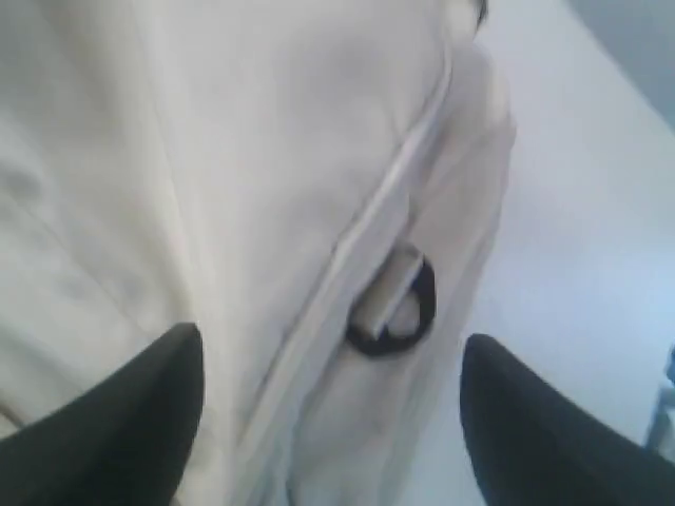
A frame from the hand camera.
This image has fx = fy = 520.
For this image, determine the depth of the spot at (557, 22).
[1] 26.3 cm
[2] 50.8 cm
2
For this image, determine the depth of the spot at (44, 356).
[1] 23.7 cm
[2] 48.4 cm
1
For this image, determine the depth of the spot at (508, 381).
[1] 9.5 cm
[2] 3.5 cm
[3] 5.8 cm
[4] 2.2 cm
1
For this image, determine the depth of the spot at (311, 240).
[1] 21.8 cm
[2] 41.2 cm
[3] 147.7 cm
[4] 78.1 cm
1
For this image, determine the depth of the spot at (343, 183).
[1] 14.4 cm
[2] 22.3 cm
2
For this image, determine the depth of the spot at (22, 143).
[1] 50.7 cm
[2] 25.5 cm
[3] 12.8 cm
2
